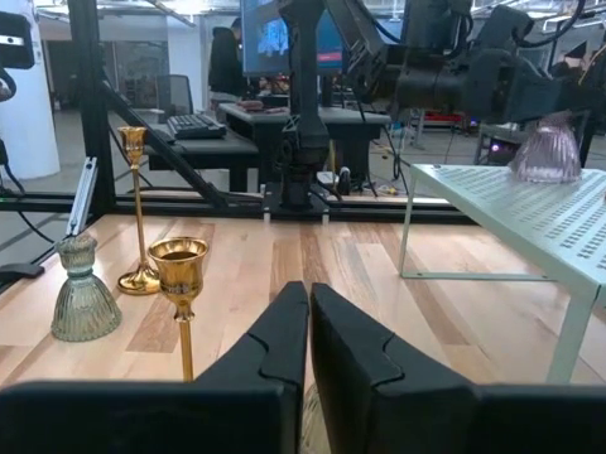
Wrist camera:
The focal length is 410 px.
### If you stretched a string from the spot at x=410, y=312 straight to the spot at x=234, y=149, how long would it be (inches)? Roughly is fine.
30 in

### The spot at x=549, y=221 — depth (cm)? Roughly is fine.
32 cm

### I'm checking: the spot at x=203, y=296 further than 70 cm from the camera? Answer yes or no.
no

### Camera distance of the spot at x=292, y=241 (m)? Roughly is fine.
0.66 m

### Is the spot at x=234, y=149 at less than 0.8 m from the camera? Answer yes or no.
no

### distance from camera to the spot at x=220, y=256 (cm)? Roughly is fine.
59 cm

